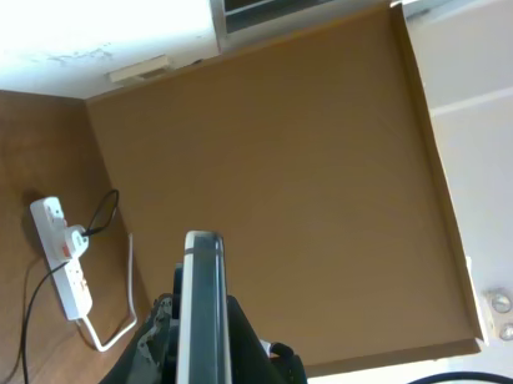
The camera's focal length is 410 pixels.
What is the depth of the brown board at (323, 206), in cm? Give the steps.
Real span ≈ 76.7 cm
Endpoints: (136, 257), (442, 175)
Span in the image = √((442 - 136)² + (257 - 175)²) = 317 px
Depth = focal length × real span / span in the image = 410 × 76.7 / 317 = 99.2 cm
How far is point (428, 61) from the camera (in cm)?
215.3
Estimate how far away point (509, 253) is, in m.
2.538
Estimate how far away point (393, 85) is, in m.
0.929
